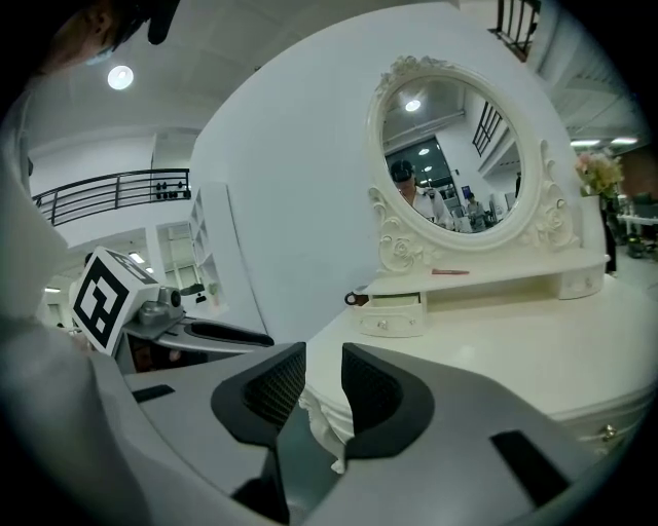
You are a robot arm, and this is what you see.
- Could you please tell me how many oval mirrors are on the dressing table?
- Just one mirror.
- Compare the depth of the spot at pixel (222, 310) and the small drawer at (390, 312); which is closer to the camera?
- The small drawer at (390, 312) is closer.
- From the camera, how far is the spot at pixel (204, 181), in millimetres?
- It's roughly 1599 millimetres from the lens.
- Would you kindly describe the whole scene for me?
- A gripper with dark, textured fingertips is held in front of a cream-coloured dressing table with an ornate mirror, in which a person is reflected. The room is bright with white walls and ceiling lights, and there is an upper level with dark railings. Flowers stand to the right of the table, and a black-and-white patterned marker is visible on the left.
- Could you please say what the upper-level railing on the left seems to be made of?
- It seems to be made of dark-painted metal.
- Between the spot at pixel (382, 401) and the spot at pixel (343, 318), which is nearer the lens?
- The spot at pixel (382, 401) is closer.
